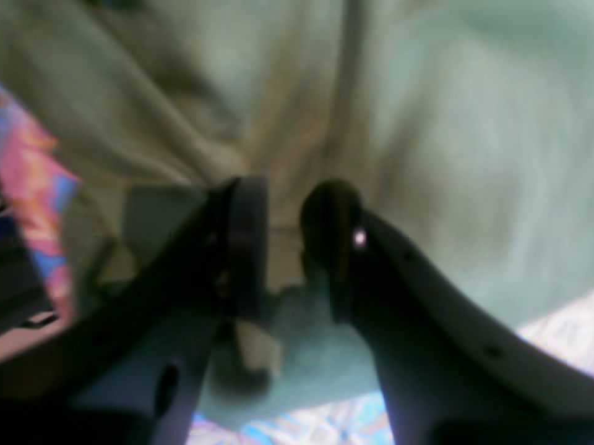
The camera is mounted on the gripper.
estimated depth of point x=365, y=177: 4.9 in
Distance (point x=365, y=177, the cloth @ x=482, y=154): 1.8 in
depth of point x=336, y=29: 4.6 in
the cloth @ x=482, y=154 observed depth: 5.1 in
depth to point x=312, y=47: 4.6 in
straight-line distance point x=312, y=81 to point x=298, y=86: 0.2 in
